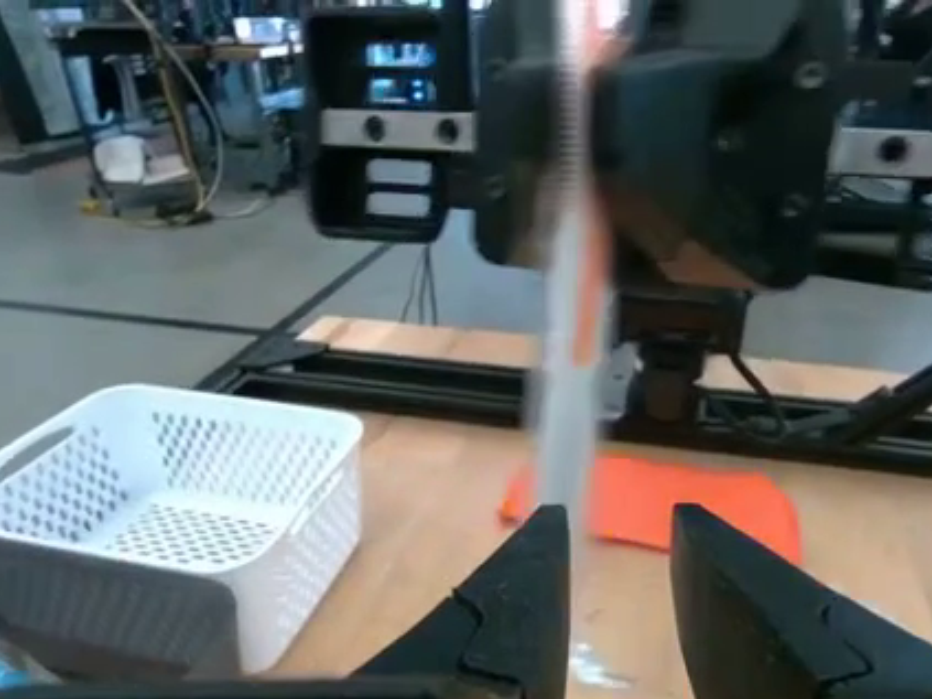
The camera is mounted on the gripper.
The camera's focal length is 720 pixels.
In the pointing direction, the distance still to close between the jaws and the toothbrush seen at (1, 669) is 164 mm.
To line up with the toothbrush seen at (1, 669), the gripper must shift left.
